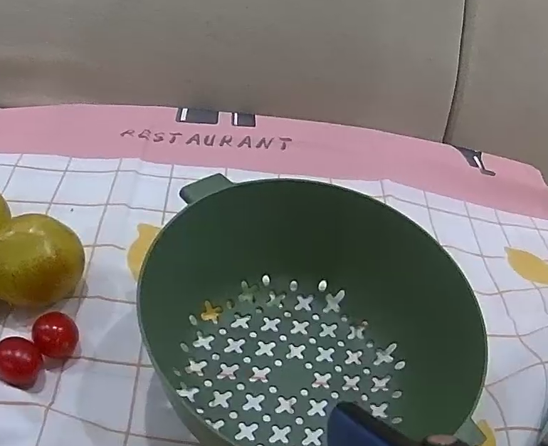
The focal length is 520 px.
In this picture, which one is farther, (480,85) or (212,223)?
(480,85)

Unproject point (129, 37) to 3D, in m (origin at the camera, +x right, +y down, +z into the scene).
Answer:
(-0.149, -0.205, 0.545)

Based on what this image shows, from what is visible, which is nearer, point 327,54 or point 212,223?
point 212,223

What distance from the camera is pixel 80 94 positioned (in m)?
0.562

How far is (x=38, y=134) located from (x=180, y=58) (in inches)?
6.82

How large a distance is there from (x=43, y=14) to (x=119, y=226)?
30.2cm

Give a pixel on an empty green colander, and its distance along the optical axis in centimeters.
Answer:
[310, 327], 36.4 centimeters

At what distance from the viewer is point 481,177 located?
20.91 inches

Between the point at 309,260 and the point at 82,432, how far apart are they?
18.9 centimetres

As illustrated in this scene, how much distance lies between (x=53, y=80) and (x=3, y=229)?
30.3 cm

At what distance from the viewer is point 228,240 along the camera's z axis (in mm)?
341

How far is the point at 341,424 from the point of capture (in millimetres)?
127

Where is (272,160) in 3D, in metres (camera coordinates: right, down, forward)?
(0.000, -0.058, 0.503)

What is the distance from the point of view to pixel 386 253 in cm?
35.2

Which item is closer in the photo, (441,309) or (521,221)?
(441,309)

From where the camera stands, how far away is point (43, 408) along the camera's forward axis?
0.276 m

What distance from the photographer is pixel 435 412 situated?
11.16 inches

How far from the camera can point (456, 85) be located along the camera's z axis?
1.937 ft
